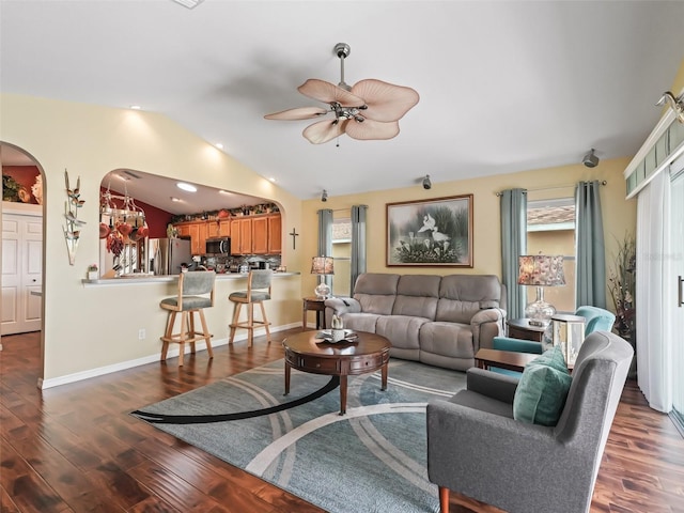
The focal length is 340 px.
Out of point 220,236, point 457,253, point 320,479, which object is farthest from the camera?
point 220,236

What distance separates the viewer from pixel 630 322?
11.8 feet

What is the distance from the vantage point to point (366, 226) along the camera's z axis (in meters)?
5.85

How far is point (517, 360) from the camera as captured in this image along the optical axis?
2.54 metres

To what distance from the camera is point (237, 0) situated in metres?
2.39

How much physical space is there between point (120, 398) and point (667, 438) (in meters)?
4.37

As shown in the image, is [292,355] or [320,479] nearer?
[320,479]

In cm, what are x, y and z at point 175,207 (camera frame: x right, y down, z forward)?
(-414, -121, 846)

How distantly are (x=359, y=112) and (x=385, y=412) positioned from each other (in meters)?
2.38

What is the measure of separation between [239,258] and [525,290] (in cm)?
603

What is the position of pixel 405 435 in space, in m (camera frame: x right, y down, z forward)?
(0.45, 1.27, 2.40)

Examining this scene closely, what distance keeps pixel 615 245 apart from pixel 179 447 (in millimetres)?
4714

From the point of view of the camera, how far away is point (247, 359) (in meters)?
4.27

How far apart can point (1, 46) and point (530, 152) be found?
5.04 metres

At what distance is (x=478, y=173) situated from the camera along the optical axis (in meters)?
4.70

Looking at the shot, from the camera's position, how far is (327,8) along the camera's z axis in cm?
243

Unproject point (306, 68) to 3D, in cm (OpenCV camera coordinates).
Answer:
(-33, -172, 310)

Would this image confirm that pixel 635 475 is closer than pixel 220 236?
Yes

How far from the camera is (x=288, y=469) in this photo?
6.61 feet

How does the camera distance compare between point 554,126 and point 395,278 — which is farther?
point 395,278

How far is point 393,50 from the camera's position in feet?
9.20

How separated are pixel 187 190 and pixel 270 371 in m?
4.82

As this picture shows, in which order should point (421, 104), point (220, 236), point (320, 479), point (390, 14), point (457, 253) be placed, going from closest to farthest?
1. point (320, 479)
2. point (390, 14)
3. point (421, 104)
4. point (457, 253)
5. point (220, 236)
